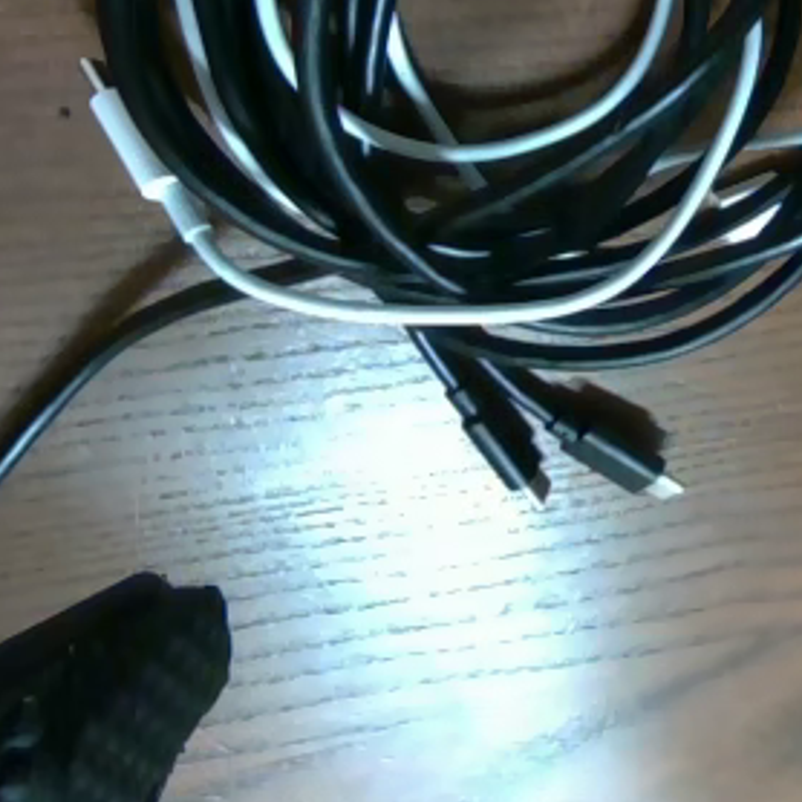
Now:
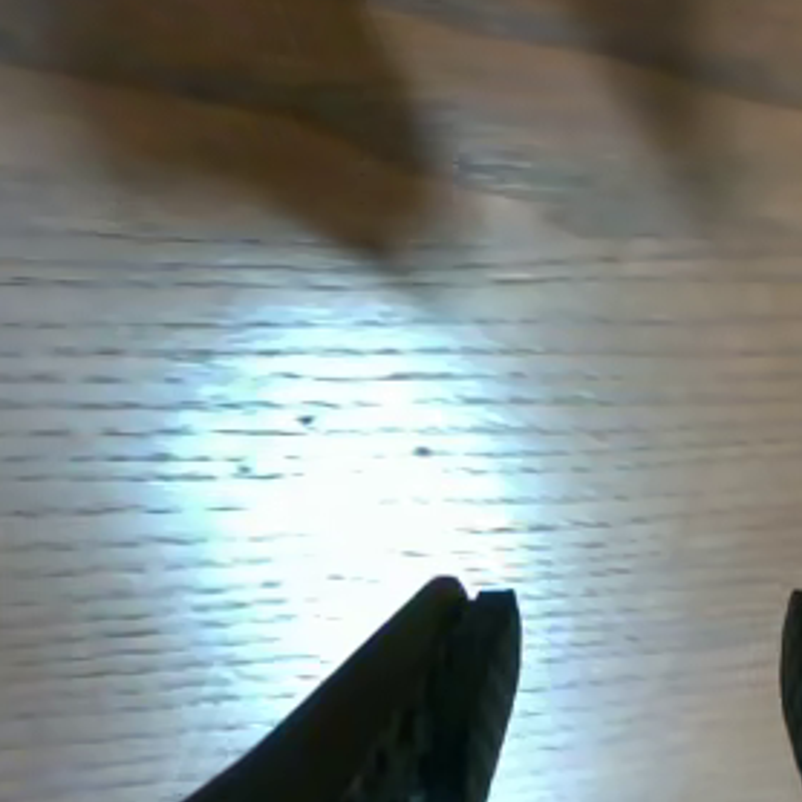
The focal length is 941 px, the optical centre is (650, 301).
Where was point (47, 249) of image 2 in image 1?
out of view
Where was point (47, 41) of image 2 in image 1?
out of view
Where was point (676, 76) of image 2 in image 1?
out of view
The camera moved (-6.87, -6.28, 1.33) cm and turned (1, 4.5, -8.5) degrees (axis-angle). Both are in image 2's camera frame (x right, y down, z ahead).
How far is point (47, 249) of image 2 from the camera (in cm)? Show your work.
In image 1: out of view, so can't triangulate
Depth ≈ 10.4 cm
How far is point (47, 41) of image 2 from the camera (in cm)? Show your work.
In image 1: out of view, so can't triangulate
Depth ≈ 9.6 cm
